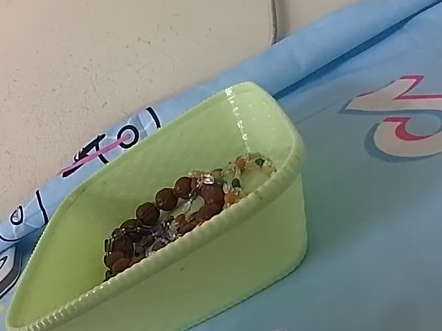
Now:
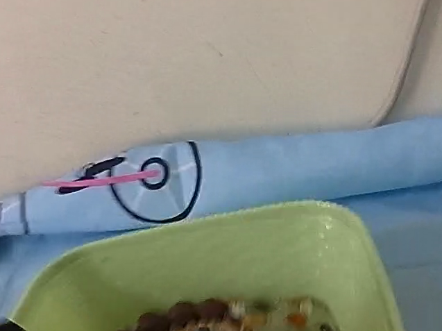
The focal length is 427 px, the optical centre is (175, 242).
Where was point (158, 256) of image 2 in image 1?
[138, 164]
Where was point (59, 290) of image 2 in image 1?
[76, 212]
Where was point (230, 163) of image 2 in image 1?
[177, 109]
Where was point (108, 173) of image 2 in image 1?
[95, 148]
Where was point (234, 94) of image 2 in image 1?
[166, 66]
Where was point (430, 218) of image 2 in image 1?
[323, 88]
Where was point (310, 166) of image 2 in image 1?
hidden
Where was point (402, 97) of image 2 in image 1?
[281, 26]
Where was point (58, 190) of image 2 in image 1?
[62, 175]
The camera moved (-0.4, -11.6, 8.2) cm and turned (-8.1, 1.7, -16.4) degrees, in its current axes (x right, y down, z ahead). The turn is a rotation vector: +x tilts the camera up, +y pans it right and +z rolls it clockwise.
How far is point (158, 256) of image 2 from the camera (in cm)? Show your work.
Same point in image 1: (138, 164)
Lens distortion: small
Corrected for the turn = (138, 164) rotated by (8.1, -1.7, 16.4) degrees = (157, 91)
Disparity in y = 91 − 256 = -165 px
Pixels from centre = 91 − 242 = -151 px
Depth = (focal length × move down − pixels from centre × move ahead) ÷ disparity = (427 × (-11.6) − (-151) × 8.2) ÷ (-165) = (-4953.2 − (-1238.2)) ÷ (-165) = -3715 ÷ (-165) = 22.5 cm
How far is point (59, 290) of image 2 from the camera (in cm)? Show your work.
Same point in image 1: (76, 212)
Lens distortion: small
Corrected for the turn = (76, 212) rotated by (8.1, -1.7, 16.4) degrees = (82, 121)
Disparity in y = 121 − 290 = -169 px
Pixels from centre = 121 − 242 = -121 px
Depth = (focal length × move down − pixels from centre × move ahead) ÷ disparity = (427 × (-11.6) − (-121) × 8.2) ÷ (-169) = (-4953.2 − (-992.2)) ÷ (-169) = -3961 ÷ (-169) = 23.4 cm
